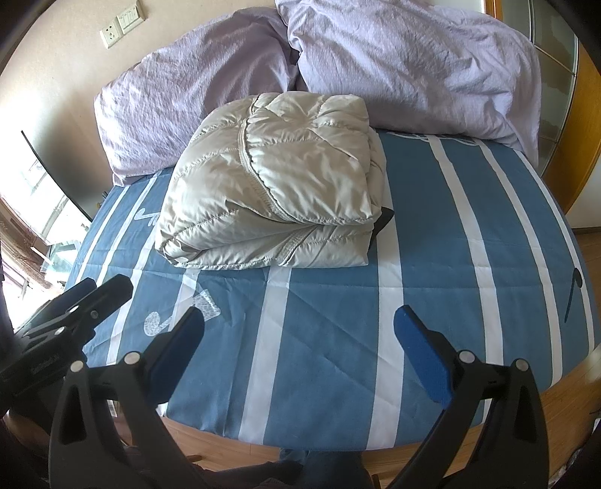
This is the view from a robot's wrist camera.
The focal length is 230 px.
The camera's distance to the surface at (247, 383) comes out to 22 cm.
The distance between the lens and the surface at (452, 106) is 32 cm.
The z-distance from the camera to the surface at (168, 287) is 31 cm.
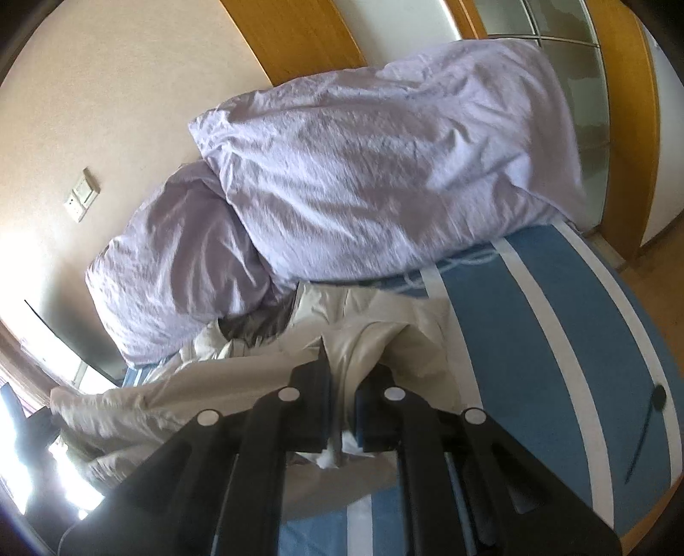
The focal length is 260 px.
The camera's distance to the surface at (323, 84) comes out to 29 cm.
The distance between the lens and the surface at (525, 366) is 24 cm.
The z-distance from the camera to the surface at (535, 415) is 19 cm.
